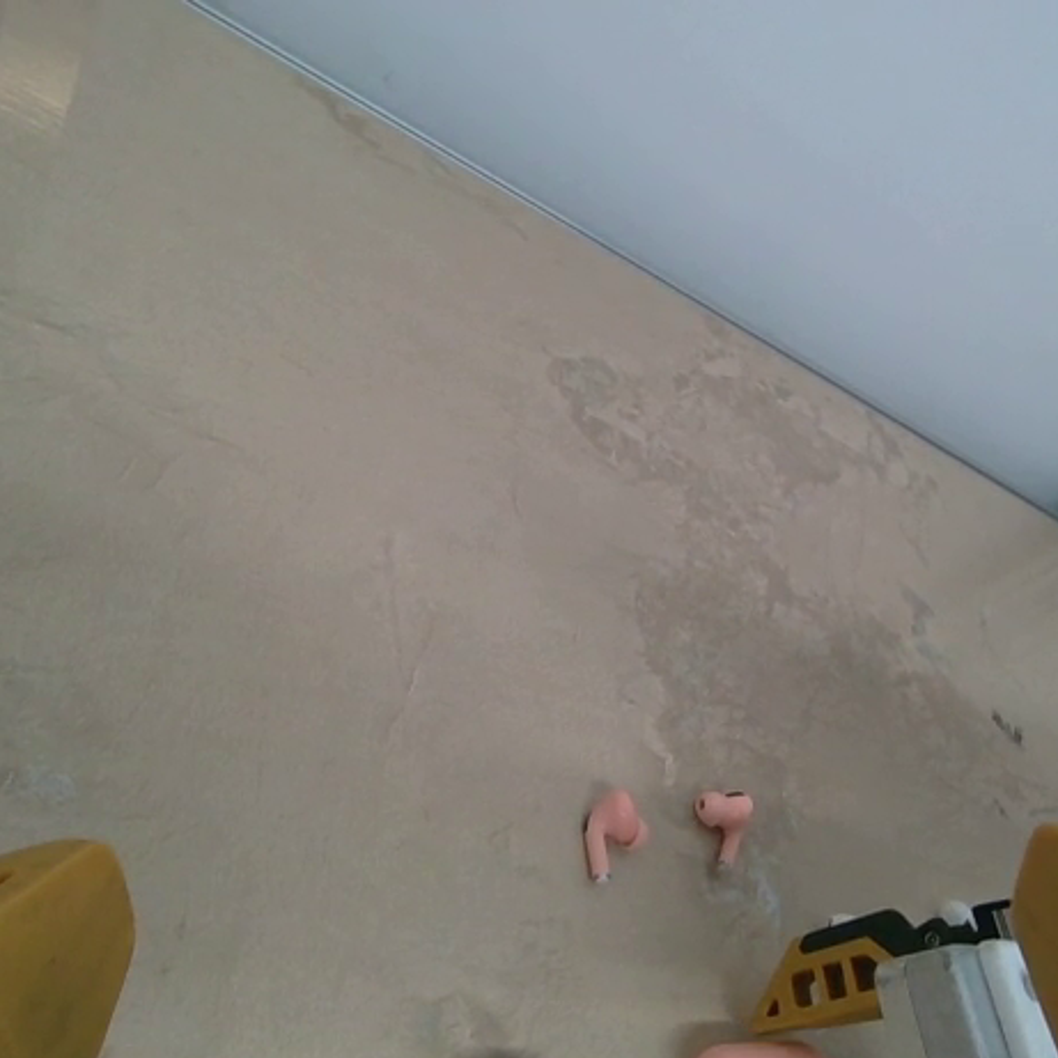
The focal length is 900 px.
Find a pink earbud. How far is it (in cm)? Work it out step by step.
Pixel: (613, 820)
Edge pixels: (587, 855), (634, 808)
Size in the image = √((634 - 587)² + (855 - 808)²) = 66 px
Actual size ≈ 2.4 cm
Depth = focal length × actual size / size in the image = 900 × 2.4 / 66 = 32.7 cm
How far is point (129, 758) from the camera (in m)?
0.241
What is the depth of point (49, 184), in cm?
33.3
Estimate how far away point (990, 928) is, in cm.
27.0
